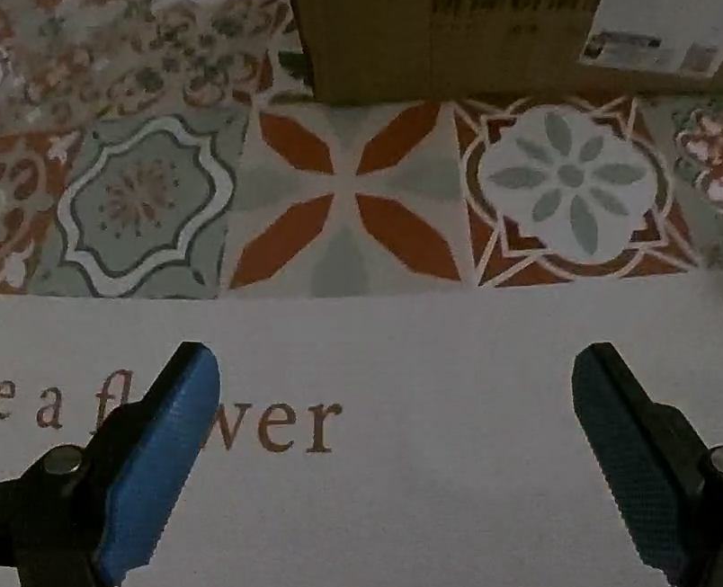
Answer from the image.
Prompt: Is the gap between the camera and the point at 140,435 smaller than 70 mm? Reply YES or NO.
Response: NO.

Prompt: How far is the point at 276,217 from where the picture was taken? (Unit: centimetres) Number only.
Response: 21.4

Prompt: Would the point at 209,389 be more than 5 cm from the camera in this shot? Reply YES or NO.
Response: YES.

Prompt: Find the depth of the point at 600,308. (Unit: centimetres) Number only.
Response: 18.1

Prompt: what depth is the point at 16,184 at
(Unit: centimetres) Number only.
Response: 24.0

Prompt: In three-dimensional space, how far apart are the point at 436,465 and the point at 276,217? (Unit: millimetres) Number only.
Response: 112

